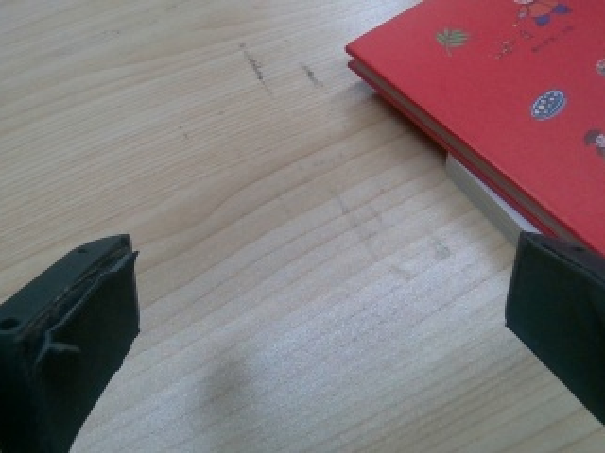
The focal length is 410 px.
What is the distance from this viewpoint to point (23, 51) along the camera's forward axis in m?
0.217

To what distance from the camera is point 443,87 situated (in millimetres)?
149

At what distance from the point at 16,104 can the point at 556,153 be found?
0.235m

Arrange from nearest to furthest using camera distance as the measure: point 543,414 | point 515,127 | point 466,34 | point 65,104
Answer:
point 543,414 < point 515,127 < point 466,34 < point 65,104

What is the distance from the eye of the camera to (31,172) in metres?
0.174

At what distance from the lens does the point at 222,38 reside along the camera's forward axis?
20.8 cm

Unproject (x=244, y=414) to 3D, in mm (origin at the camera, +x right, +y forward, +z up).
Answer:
(-17, 121, -56)

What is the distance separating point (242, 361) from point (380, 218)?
0.069 meters

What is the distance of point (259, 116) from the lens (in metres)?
0.180

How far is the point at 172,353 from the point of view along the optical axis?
13.2 cm

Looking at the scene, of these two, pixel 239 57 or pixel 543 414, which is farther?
pixel 239 57

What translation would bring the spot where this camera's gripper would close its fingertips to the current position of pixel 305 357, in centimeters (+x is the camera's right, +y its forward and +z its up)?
(-0.2, 1.4, -3.3)

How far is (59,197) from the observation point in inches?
6.56

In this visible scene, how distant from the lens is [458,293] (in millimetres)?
135

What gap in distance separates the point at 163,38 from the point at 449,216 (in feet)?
0.558

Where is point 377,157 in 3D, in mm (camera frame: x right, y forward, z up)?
(29, 164, 27)

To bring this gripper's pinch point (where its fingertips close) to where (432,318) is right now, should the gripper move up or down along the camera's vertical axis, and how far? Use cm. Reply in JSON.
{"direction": "down", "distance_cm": 2.1}

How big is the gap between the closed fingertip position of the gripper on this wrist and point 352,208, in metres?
0.045

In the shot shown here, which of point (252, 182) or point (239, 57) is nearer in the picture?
point (252, 182)

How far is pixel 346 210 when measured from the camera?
15.3 cm

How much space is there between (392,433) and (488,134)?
0.097 m

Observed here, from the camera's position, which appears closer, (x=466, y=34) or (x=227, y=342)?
(x=227, y=342)

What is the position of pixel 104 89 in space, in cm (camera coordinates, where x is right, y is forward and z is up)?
(-9.8, 19.6, 6.8)

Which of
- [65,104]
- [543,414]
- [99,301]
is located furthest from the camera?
[65,104]

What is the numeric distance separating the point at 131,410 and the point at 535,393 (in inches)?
4.70

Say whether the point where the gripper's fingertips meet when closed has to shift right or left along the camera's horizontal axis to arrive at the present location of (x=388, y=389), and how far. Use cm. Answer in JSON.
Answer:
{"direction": "right", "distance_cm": 2.2}

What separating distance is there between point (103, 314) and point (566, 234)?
12.4cm
